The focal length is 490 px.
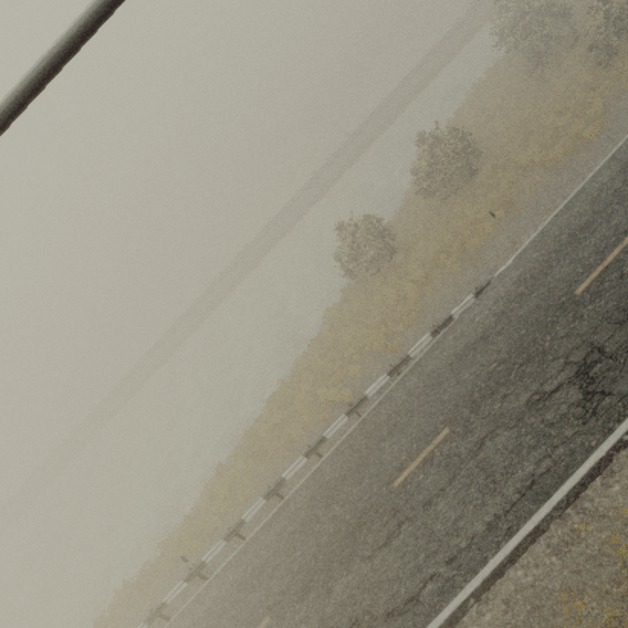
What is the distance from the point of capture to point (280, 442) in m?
20.1

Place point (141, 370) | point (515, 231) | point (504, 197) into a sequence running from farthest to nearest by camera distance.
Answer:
1. point (141, 370)
2. point (504, 197)
3. point (515, 231)

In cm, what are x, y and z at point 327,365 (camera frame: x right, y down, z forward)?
(60, 232, 2153)

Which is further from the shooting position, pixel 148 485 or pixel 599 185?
pixel 148 485

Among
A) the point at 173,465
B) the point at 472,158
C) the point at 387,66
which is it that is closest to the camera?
the point at 472,158

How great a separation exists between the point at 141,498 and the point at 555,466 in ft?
80.2

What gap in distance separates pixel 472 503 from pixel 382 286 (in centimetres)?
1215

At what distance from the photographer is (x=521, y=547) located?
10.2 metres

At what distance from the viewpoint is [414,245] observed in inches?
908

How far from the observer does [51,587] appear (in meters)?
29.2

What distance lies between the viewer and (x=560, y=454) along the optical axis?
10.9m

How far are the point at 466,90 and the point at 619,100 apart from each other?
16567 millimetres

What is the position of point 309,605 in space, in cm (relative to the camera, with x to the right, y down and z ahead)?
(-13, 786, 1298)

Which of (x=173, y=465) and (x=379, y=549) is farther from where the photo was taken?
(x=173, y=465)

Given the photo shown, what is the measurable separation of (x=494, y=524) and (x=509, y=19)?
26.0m

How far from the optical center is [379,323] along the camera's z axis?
67.3ft

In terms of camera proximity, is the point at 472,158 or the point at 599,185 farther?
the point at 472,158

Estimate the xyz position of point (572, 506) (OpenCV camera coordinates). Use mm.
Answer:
(5388, 4033, 10120)

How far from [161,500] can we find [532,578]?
69.4 ft

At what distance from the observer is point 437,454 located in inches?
524

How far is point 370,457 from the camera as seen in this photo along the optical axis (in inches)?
599
